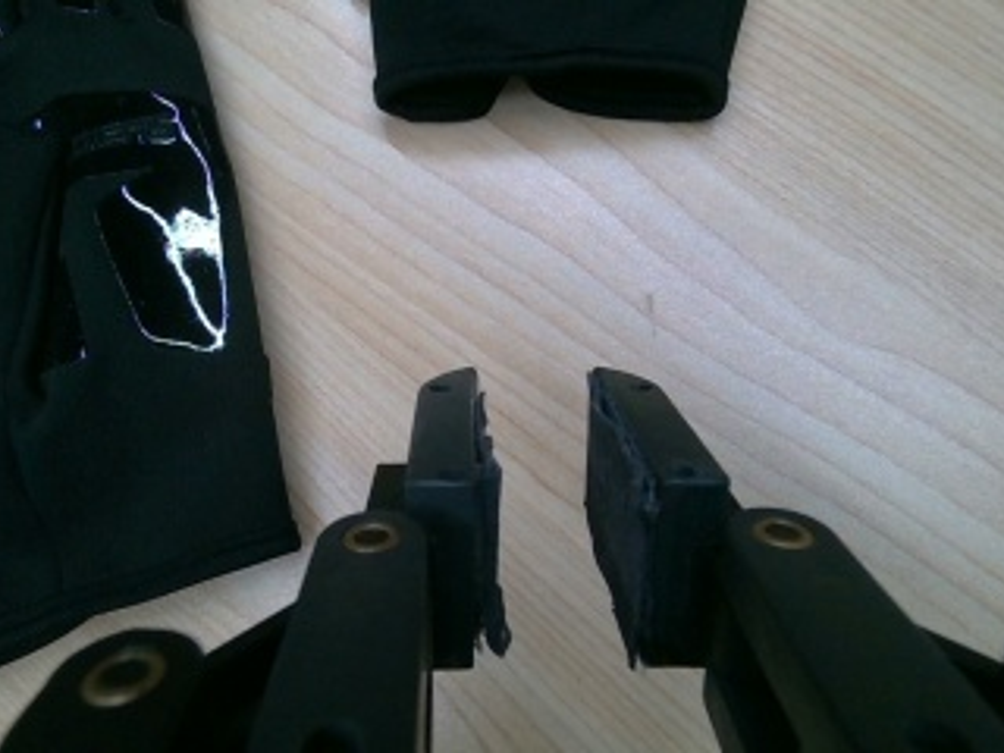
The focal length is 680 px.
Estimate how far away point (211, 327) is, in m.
0.156
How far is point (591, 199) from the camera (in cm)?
16.2
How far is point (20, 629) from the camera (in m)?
0.143
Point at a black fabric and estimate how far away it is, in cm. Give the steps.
Location: (622, 58)
Endpoints: (378, 61), (729, 61)
Span in the image = 729 - 378 = 351 px
True span ~ 8.2 cm
Distance = focal length * true span / span in the image = 680 * 8.2 / 351 = 15.9 cm
